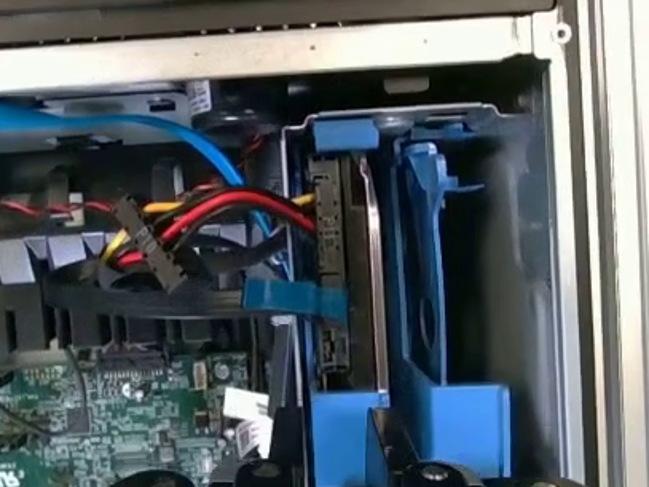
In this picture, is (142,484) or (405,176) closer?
(142,484)

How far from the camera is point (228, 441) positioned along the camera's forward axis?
31.0 centimetres

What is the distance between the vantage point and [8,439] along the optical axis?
0.296m

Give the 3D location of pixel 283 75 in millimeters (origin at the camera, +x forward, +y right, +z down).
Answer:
(158, -11, -42)

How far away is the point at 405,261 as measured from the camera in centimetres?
22.4

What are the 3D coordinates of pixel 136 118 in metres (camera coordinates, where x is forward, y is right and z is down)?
(0.185, -0.056, -0.037)

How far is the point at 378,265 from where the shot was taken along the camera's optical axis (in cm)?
18.0

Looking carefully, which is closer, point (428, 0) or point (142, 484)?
point (142, 484)

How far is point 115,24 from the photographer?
5.99 inches

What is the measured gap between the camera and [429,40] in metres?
0.158

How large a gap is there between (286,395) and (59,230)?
4.15 inches

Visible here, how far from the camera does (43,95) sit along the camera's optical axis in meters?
0.160

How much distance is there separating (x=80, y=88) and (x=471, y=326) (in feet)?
0.511

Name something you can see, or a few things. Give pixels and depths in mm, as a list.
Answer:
- disk (348, 264): 178 mm

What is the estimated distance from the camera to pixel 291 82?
0.573 feet

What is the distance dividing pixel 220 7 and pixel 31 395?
0.765ft

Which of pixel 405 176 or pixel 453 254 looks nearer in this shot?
pixel 405 176

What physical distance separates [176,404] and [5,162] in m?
0.147
